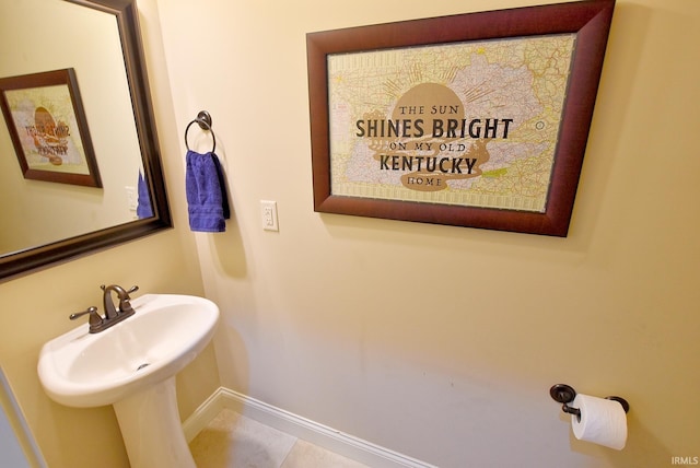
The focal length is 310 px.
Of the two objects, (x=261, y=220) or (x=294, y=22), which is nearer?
(x=294, y=22)

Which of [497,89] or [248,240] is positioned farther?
[248,240]

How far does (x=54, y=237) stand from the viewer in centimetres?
102

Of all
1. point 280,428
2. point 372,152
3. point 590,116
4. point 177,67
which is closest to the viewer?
point 590,116

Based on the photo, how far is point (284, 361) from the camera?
1493 mm

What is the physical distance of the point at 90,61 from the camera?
110 centimetres

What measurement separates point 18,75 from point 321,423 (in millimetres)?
1731

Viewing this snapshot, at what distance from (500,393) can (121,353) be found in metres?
1.36

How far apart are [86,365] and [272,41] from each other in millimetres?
1250

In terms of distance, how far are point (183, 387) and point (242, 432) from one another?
0.39 meters

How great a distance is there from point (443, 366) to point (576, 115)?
2.97ft

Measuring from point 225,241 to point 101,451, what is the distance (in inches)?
36.0

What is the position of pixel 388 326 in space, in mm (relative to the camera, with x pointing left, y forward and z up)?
(-150, 1209, -358)

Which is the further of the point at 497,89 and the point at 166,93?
the point at 166,93

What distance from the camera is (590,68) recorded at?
2.47 ft

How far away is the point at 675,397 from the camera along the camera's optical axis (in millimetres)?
902

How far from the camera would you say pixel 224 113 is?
1242 mm

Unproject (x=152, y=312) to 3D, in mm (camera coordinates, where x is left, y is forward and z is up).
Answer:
(761, 1204, -302)

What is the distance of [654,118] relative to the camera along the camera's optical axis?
755mm

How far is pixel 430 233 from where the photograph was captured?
104 centimetres

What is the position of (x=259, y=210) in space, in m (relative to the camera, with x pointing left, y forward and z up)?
(0.38, 1.30, 0.10)

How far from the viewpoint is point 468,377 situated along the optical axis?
113 centimetres

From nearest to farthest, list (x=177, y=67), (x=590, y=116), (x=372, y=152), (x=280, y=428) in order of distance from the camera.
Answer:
(x=590, y=116), (x=372, y=152), (x=177, y=67), (x=280, y=428)
